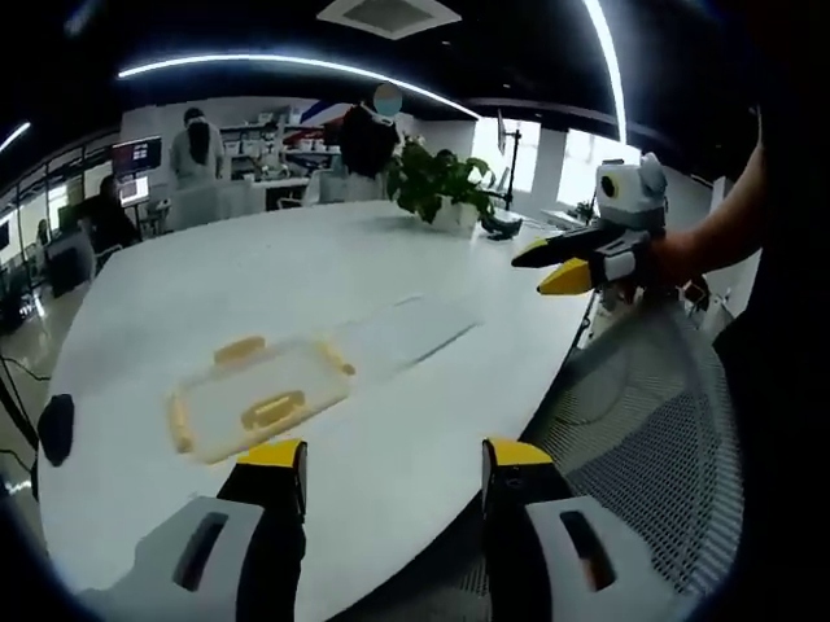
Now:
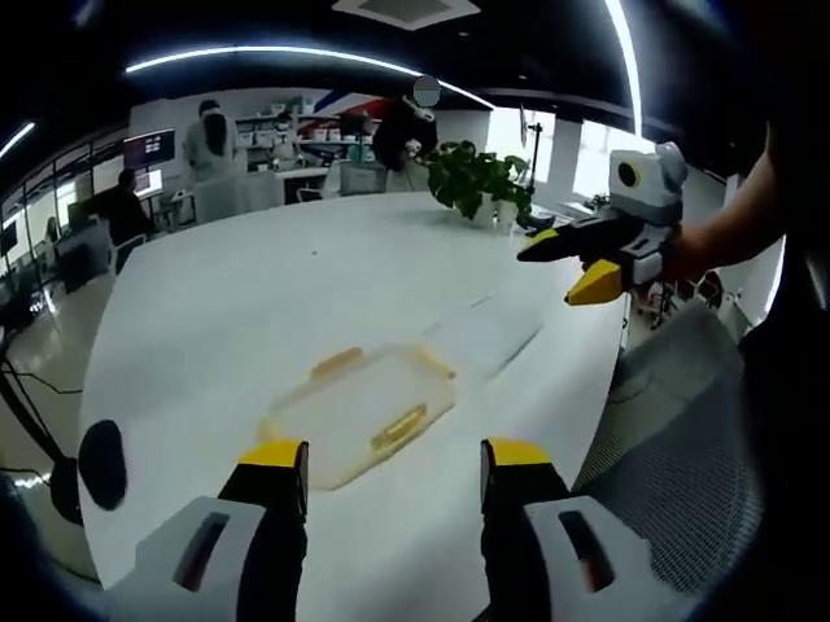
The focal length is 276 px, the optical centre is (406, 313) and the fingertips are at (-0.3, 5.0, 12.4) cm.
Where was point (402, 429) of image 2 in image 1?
[274, 412]
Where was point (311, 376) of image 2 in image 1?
[215, 360]
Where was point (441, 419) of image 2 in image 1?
[330, 408]
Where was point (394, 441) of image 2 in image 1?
[270, 423]
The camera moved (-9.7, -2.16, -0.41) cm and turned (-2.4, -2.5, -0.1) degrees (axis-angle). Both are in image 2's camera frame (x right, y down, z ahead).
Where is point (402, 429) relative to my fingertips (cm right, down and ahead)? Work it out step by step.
Same point in image 1: (274, 412)
Lens distortion: too large to triangulate
Depth ≈ 21.2 cm
Right of the camera ≈ -0.3 cm
Down from the camera ≈ 9.5 cm
From the fingertips = (right, down, depth) − fingertips = (-0.3, 9.5, 21.2) − (-0.3, 5.0, 12.4) = (0.0, 4.5, 8.8) cm
Would closing now pinch that exact spot? no
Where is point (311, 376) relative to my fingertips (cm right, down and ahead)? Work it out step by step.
Same point in image 1: (215, 360)
Lens distortion: too large to triangulate
Depth ≈ 25.2 cm
Right of the camera ≈ -9.2 cm
Down from the camera ≈ 6.1 cm
From the fingertips = (right, down, depth) − fingertips = (-9.2, 6.1, 25.2) − (-0.3, 5.0, 12.4) = (-8.9, 1.1, 12.8) cm
Would closing now pinch that exact spot? no
